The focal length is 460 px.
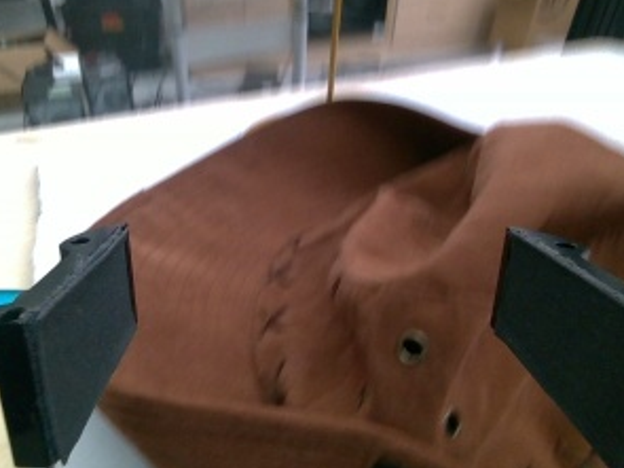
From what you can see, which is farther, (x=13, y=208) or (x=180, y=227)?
(x=13, y=208)

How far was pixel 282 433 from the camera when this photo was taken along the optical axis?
12.2 cm

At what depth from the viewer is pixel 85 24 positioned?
2.445m

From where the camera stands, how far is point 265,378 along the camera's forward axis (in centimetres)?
20.4

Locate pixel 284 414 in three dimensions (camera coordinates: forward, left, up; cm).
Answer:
(12.2, 0.8, -4.8)

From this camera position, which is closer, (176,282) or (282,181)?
(176,282)

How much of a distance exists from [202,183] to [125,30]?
2668 millimetres

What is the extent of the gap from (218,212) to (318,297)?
0.327ft

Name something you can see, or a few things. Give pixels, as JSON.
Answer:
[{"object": "hat", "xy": [392, 280]}]

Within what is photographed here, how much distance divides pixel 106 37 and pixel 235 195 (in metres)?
2.700

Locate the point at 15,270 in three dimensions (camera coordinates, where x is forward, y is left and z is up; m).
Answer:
(0.282, 0.194, -0.024)

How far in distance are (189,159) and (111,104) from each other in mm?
1399

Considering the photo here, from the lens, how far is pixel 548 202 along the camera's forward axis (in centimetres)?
19.1

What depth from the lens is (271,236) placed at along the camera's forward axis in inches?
11.61

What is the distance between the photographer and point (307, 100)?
21.12 inches

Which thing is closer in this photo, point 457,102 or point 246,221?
point 246,221

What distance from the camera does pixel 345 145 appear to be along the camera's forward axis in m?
0.333

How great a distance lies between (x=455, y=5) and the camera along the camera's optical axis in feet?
10.093
